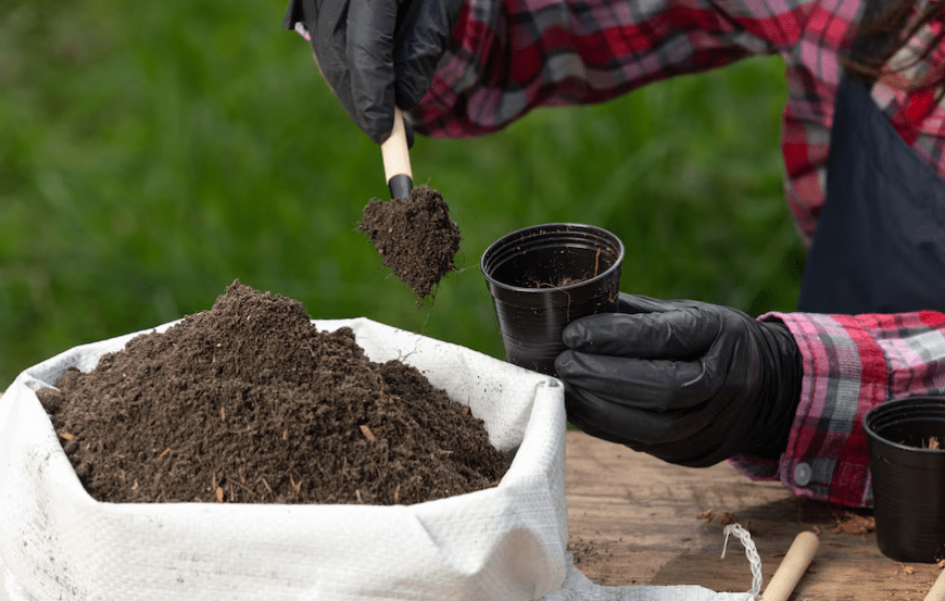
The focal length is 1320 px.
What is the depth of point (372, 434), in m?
0.644
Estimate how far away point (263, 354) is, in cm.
66.2
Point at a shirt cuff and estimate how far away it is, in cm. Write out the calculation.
Position in the image: (828, 411)
Edges: (817, 498), (841, 315)
Apparent size = √((841 − 817)² + (498 − 315)²) = 185 px
Physical size ≈ 11.1 cm
Depth = focal length × physical size ÷ apparent size = 1320 × 11.1 ÷ 185 = 79.2 cm
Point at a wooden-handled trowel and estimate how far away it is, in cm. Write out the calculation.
Position in the image: (398, 160)
Edges: (395, 107), (399, 197)
Apparent size = √((399 − 395)² + (197 − 107)²) = 90 px
Physical size ≈ 5.3 cm
Depth = focal length × physical size ÷ apparent size = 1320 × 5.3 ÷ 90 = 77.7 cm
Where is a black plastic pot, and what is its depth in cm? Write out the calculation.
Position in the image: (550, 286)
Edges: (503, 343), (596, 227)
Apparent size = √((596 − 503)² + (343 − 227)²) = 149 px
Physical size ≈ 8.1 cm
Depth = focal length × physical size ÷ apparent size = 1320 × 8.1 ÷ 149 = 71.8 cm
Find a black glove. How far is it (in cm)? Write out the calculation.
Position in the image: (681, 380)
Edges: (555, 363), (798, 396)
Apparent size = √((798 − 555)² + (396 − 363)²) = 245 px
Physical size ≈ 13.5 cm
Depth = focal length × physical size ÷ apparent size = 1320 × 13.5 ÷ 245 = 72.7 cm
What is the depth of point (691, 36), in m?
1.042
